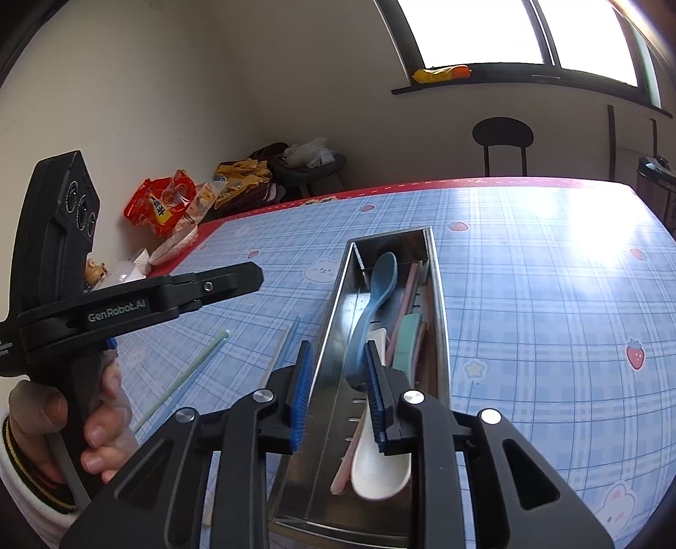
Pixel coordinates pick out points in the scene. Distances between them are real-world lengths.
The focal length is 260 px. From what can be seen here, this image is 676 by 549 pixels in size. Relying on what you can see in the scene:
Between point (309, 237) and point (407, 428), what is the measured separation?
399 millimetres

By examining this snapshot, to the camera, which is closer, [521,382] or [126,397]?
[521,382]

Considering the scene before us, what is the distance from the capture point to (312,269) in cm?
35.8

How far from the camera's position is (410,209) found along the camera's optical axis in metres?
0.40

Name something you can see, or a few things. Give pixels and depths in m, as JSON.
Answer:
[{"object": "blue spoon", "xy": [376, 296], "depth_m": 0.248}, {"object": "teal spoon", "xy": [408, 342], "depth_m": 0.181}, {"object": "blue chopstick", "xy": [290, 342], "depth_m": 0.259}, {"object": "green chopstick", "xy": [187, 371], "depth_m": 0.276}, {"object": "white spoon", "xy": [380, 469], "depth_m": 0.115}, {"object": "long steel tray", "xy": [440, 338], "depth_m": 0.158}]

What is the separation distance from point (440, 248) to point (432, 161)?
0.95 m

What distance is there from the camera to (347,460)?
0.467ft

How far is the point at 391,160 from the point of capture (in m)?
1.12

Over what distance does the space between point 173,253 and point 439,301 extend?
2.428 feet

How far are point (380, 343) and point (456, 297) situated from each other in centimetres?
9.4

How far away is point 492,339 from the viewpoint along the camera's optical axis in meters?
0.18

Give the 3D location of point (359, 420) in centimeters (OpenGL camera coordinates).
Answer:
(1.7, -10.2, -17.0)

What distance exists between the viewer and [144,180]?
75.5 cm

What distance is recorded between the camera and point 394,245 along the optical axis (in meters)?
0.28

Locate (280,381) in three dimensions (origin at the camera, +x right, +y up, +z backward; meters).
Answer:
(-0.020, -0.037, -0.089)

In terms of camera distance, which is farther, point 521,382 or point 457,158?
point 457,158

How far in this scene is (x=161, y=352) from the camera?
13.05 inches

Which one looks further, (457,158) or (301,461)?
(457,158)
